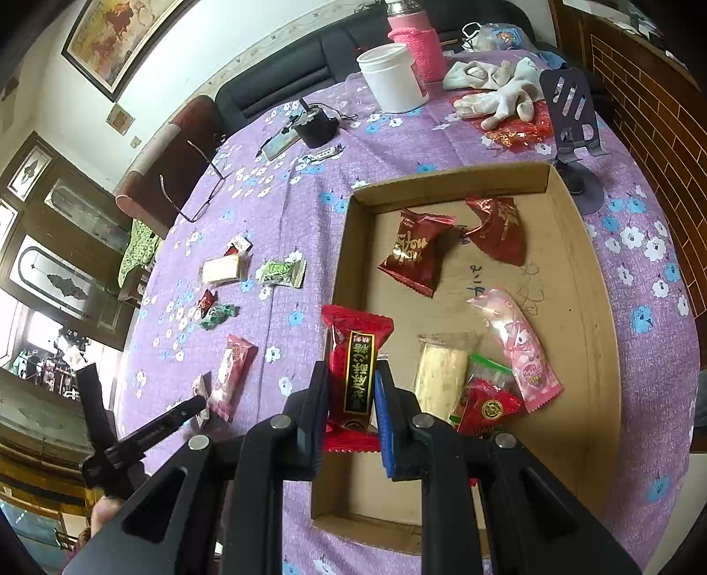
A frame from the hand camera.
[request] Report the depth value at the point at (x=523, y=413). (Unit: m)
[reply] 0.152 m
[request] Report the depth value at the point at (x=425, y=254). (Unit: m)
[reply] 0.216 m
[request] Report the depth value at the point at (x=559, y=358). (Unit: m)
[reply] 0.154 m
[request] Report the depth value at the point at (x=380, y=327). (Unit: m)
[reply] 0.125 m
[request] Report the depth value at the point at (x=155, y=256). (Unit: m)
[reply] 1.605 m
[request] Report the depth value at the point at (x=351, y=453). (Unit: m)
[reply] 0.197 m
